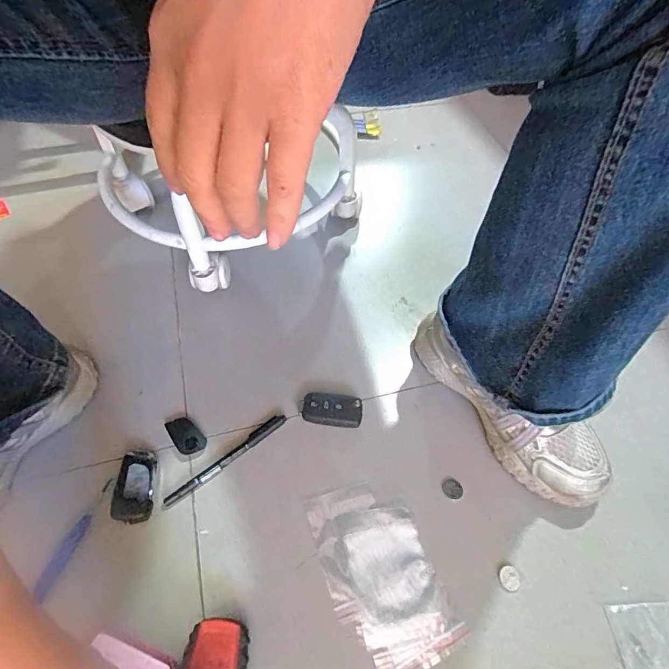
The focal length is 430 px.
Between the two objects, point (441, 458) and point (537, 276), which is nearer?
point (537, 276)

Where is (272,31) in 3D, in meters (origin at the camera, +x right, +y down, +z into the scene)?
(-0.019, -0.092, 0.131)

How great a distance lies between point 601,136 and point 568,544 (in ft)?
1.178

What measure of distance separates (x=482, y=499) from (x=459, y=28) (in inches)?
15.18

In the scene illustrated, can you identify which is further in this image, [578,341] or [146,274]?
[146,274]

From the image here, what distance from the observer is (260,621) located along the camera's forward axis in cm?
36.1

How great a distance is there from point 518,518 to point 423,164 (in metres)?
0.591

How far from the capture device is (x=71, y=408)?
0.449 metres

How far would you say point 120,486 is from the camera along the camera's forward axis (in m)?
0.409

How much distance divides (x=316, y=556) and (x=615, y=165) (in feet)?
1.214

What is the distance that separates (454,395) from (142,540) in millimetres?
344

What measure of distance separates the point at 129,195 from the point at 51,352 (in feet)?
1.033

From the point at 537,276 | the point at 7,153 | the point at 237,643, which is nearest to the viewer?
the point at 537,276

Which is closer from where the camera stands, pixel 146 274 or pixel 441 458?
pixel 441 458

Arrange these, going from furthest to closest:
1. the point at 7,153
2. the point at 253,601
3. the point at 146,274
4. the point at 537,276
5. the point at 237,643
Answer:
the point at 7,153 → the point at 146,274 → the point at 253,601 → the point at 237,643 → the point at 537,276

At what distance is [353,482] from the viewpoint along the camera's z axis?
16.83 inches

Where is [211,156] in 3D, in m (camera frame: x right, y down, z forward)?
(-0.048, -0.069, 0.168)

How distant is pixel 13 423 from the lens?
1.135 feet

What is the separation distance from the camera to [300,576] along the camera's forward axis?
0.382m

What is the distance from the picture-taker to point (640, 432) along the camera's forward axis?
488mm

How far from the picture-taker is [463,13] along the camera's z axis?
23.6cm

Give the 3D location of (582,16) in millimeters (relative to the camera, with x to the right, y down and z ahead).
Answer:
(110, -142, 192)

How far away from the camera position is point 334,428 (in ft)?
1.500
